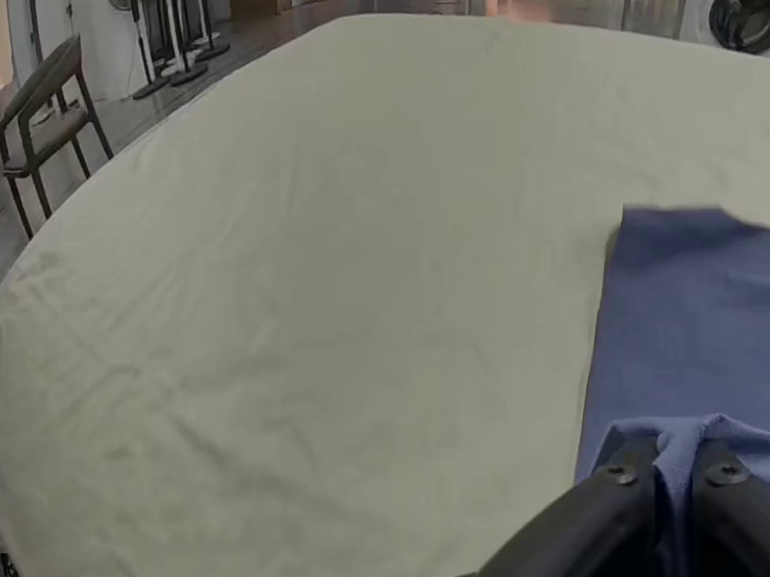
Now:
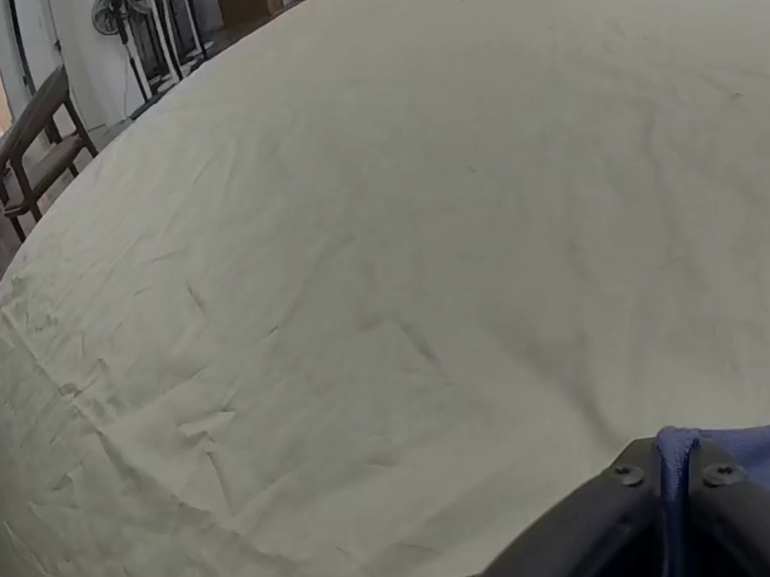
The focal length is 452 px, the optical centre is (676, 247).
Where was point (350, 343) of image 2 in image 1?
[414, 358]
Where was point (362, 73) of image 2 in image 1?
[396, 114]
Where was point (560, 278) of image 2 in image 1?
[582, 321]
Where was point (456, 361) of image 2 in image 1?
[503, 378]
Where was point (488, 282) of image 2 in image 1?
[525, 320]
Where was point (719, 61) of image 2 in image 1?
[711, 138]
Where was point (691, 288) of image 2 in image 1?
[679, 335]
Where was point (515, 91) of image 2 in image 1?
[538, 153]
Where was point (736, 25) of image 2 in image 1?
[729, 100]
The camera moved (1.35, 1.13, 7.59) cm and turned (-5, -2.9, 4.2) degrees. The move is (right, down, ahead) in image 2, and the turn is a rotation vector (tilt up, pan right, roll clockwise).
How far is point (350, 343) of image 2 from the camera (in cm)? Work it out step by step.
In image 1: (414, 358)
Lens distortion: too large to triangulate
Depth by eye ≈ 17.7 cm
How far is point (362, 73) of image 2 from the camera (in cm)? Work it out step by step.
In image 1: (396, 114)
Lens distortion: too large to triangulate
Depth by eye ≈ 38.6 cm
